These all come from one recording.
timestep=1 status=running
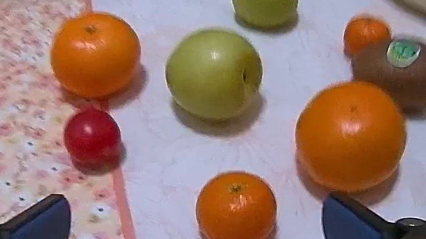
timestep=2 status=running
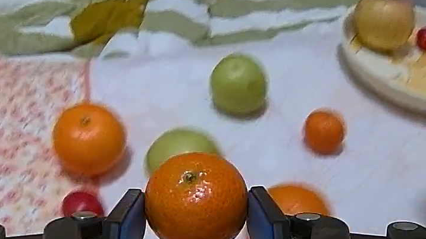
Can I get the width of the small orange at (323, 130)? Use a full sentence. To grasp the small orange at (323, 130), the gripper must open about 3.7 centimeters.
